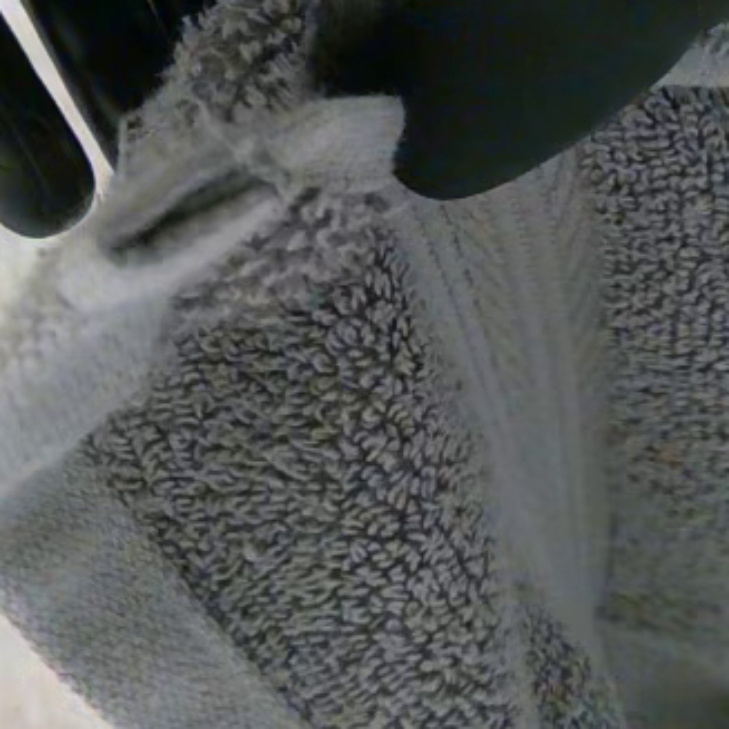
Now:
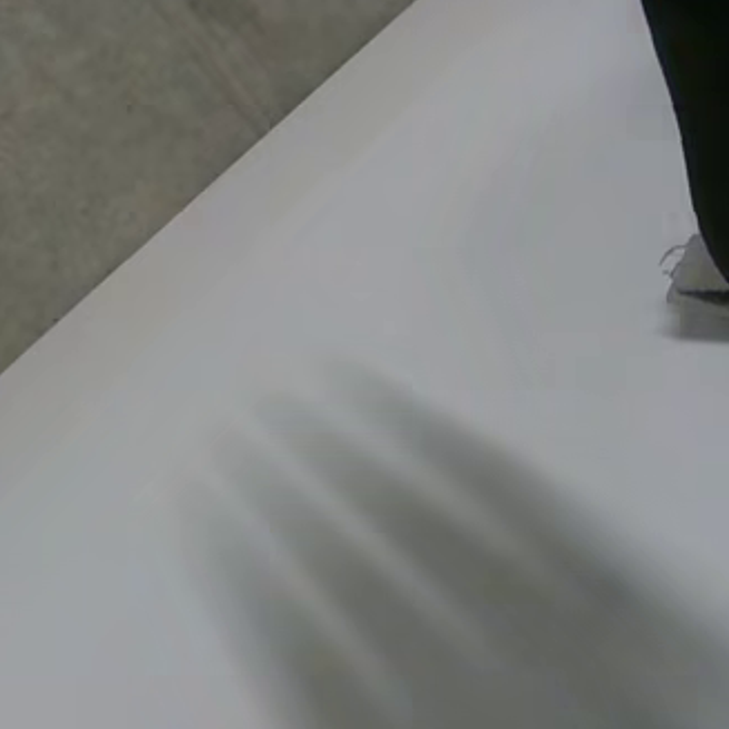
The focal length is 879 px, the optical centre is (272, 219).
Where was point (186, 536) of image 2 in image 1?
out of view
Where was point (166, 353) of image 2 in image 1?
out of view
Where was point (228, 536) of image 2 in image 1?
out of view
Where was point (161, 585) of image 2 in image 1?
out of view
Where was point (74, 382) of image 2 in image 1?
out of view
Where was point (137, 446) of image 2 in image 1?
out of view
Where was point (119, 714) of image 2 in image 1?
out of view
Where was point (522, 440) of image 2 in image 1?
out of view
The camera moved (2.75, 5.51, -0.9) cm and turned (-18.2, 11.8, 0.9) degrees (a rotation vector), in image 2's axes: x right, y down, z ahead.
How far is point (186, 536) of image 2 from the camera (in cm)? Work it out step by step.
Same point in image 1: out of view, so can't triangulate
Depth ≈ 34.1 cm
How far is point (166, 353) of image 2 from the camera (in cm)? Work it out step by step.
Same point in image 1: out of view, so can't triangulate
Depth ≈ 49.6 cm
